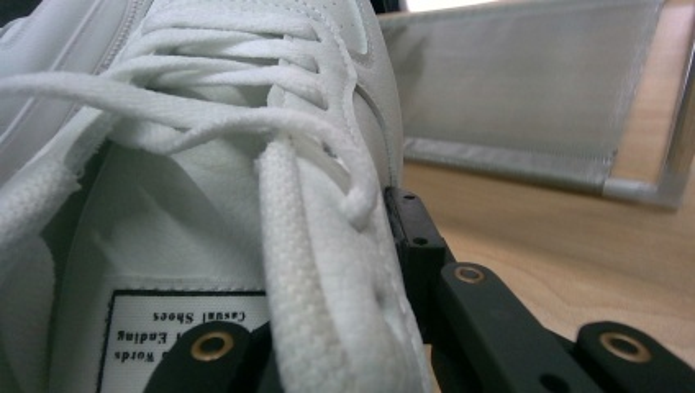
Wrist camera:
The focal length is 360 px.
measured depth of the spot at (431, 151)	11.7 inches.
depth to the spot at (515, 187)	9.8 inches.
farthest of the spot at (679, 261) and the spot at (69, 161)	The spot at (679, 261).
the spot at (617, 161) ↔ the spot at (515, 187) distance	2.5 inches.
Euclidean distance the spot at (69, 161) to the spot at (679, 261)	10.1 inches.
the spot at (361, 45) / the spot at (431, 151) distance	7.4 inches.
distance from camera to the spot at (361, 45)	4.9 inches.
